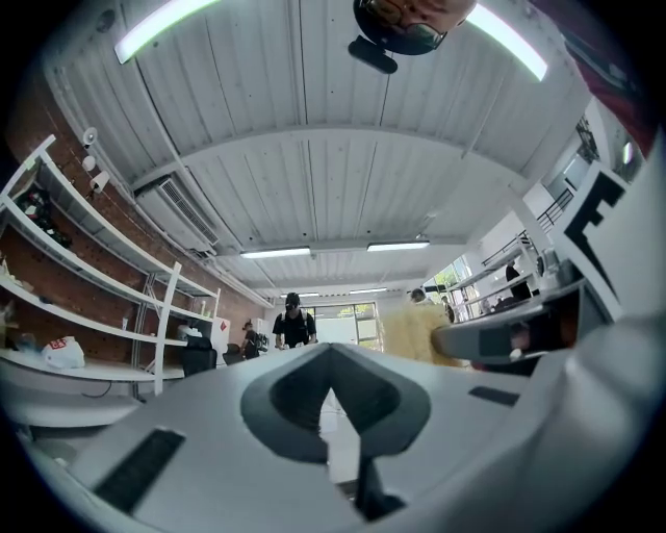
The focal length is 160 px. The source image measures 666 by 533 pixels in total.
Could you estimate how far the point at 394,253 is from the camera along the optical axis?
3530 millimetres

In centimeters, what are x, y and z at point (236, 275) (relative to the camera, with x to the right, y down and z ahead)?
(-268.2, 24.4, 398.9)

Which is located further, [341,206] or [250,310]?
[250,310]

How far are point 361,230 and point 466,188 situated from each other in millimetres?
1896

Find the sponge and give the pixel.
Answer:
(410, 334)

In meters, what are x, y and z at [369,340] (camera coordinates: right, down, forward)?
(1.224, 2.433, 4.761)

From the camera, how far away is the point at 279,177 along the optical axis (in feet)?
5.52

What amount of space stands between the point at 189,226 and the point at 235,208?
28.75 inches

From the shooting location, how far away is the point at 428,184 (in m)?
1.86

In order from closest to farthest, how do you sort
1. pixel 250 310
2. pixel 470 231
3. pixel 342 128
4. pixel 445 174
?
1. pixel 342 128
2. pixel 445 174
3. pixel 470 231
4. pixel 250 310

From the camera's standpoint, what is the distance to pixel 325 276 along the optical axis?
4.44 metres

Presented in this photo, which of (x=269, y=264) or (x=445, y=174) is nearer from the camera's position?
(x=445, y=174)

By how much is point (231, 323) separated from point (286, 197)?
11.655 ft

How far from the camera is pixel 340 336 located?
4.93 meters

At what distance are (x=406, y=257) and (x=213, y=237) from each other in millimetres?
4107

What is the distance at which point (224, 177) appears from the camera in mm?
1533

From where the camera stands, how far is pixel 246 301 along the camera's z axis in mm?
4515

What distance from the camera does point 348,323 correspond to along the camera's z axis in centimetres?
510.6
